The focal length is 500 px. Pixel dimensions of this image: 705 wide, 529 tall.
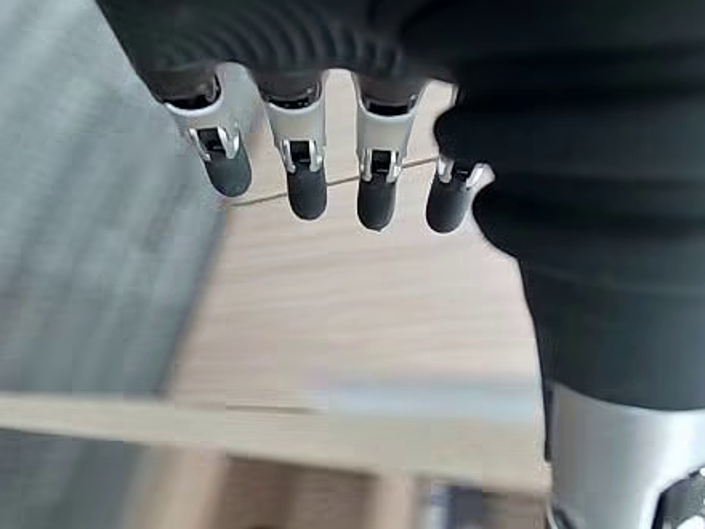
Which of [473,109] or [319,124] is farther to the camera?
[319,124]

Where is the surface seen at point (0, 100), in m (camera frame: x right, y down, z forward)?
(-0.478, -0.220, 0.709)

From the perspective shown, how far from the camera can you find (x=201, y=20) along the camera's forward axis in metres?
0.08

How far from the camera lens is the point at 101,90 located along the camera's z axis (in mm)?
851

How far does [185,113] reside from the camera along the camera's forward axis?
0.464 feet

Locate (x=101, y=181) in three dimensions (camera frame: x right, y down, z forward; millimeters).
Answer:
(-403, -130, 824)

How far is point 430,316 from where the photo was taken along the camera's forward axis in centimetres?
64.1

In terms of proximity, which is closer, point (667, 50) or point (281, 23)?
point (667, 50)

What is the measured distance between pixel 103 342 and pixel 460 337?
1.830 ft

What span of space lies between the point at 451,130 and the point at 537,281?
0.078ft

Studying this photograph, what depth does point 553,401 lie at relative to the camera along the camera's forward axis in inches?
2.97

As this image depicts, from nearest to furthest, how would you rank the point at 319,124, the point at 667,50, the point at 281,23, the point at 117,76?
the point at 667,50 < the point at 281,23 < the point at 319,124 < the point at 117,76

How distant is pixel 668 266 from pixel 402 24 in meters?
0.04

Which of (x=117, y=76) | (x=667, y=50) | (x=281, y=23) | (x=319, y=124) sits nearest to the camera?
(x=667, y=50)

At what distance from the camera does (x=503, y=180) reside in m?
0.07

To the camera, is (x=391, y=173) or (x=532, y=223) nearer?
(x=532, y=223)

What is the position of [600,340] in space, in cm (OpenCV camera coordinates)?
(3.2, 1.0, 6.5)

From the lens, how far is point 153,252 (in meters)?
0.90

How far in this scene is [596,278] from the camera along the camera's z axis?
0.06 metres

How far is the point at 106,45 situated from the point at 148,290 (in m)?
0.40

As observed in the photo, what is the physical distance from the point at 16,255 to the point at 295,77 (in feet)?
2.32

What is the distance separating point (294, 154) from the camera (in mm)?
175

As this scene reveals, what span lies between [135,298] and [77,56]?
1.248 ft
